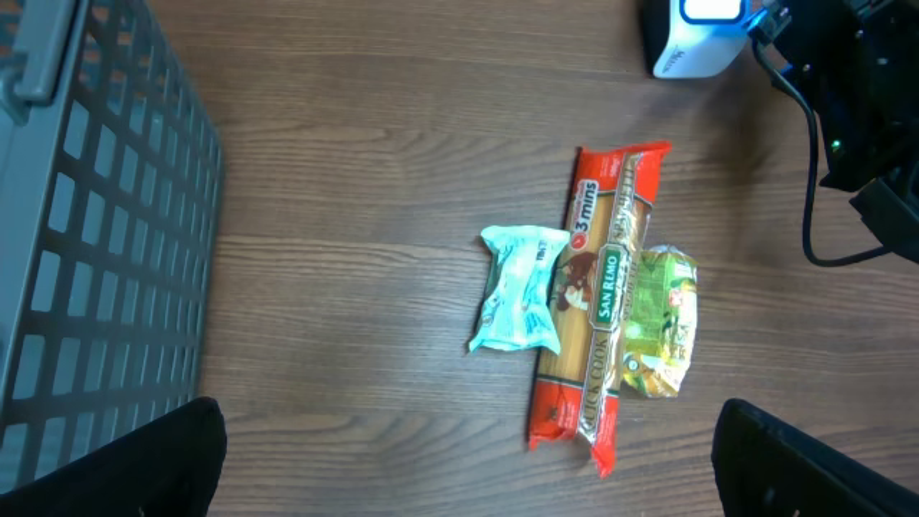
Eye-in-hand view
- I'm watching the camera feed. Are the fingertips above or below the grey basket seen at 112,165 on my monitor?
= Below
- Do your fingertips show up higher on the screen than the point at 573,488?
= Yep
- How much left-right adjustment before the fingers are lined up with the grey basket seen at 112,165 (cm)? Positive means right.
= -19.4
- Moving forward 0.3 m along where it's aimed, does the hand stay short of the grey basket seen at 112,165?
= Nope
